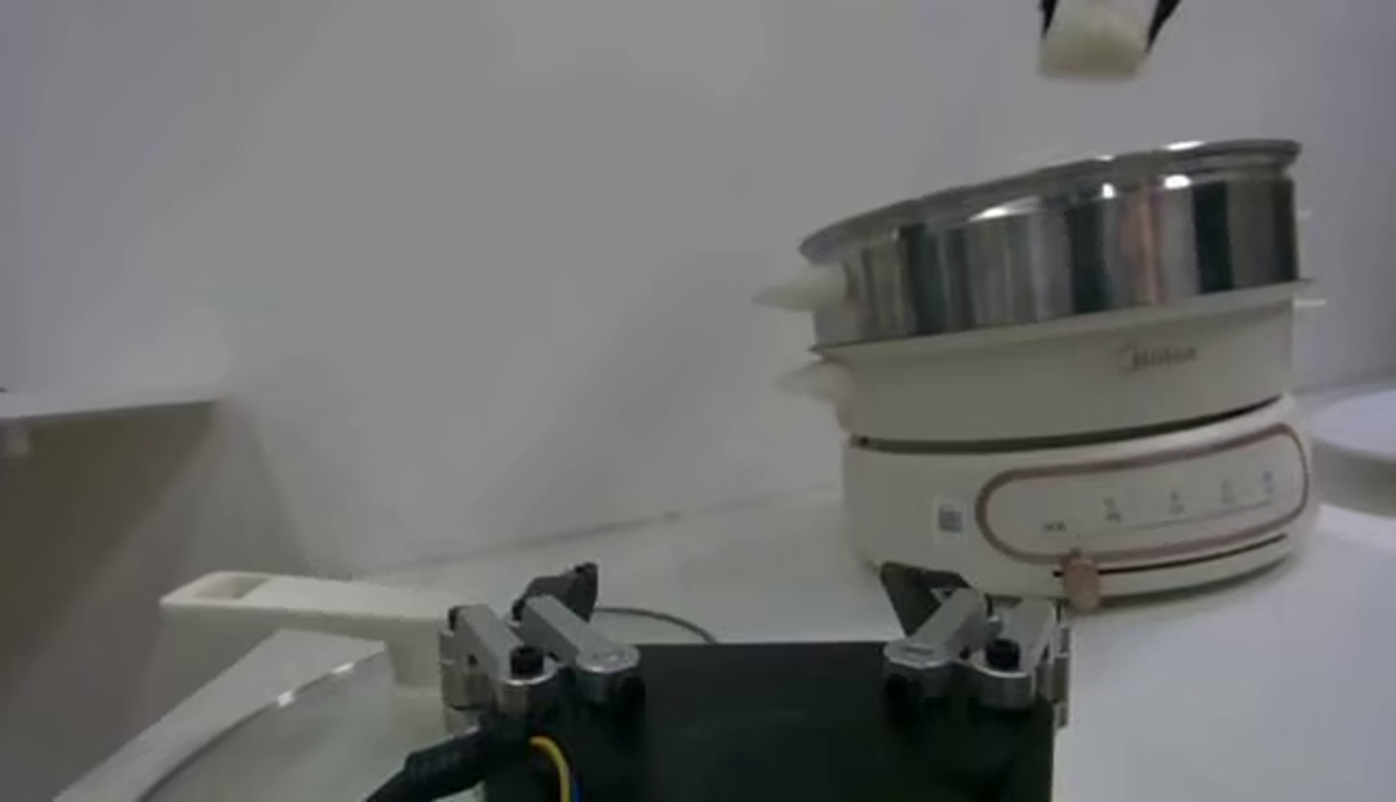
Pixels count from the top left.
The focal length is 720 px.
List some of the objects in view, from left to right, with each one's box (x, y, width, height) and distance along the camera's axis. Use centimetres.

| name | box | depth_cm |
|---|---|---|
| white electric cooker | [761, 142, 554, 464] | 35.3 |
| stainless steel steamer pot | [801, 139, 501, 306] | 33.6 |

